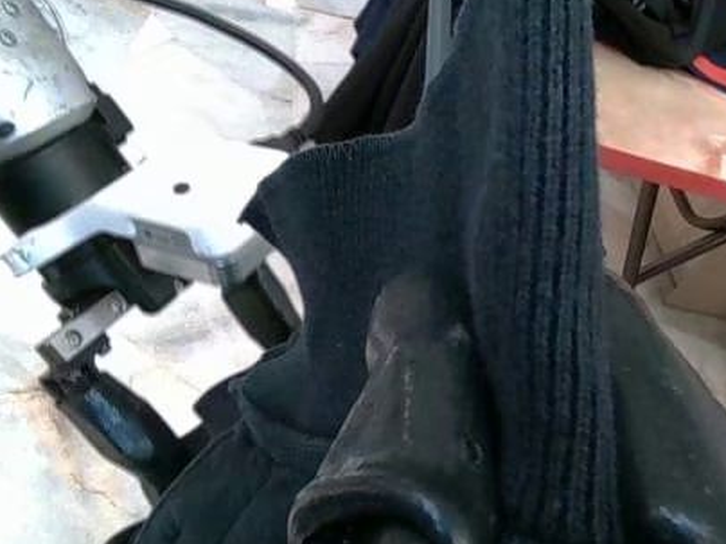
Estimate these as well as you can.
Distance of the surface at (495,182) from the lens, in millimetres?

62 mm

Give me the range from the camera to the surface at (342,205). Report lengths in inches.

4.9 in

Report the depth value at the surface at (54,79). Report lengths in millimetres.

273 mm

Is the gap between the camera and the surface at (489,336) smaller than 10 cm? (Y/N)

Y

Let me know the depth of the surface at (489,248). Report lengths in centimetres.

6.2 cm

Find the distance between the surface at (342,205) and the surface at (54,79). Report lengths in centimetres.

19.3 cm

